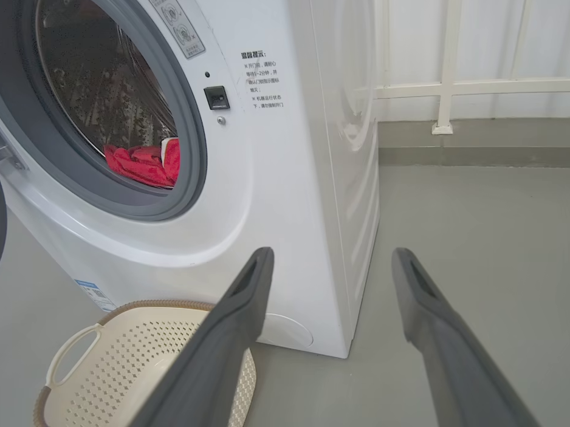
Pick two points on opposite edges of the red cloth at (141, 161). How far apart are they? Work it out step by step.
True span ≈ 5.8 cm
Edges: (141, 146), (143, 182)
Apparent span = √((143 − 141)² + (182 − 146)²) = 36 px
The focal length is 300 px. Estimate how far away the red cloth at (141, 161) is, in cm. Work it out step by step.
Depth = focal length × true span ÷ apparent span = 300 × 5.8 ÷ 36 = 48.3 cm
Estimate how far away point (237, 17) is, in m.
0.217
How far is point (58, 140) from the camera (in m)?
0.422
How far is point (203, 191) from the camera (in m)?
0.365
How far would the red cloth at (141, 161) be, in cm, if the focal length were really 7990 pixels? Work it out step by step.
Depth = focal length × true span ÷ apparent span = 7990 × 5.8 ÷ 36 = 1287.3 cm
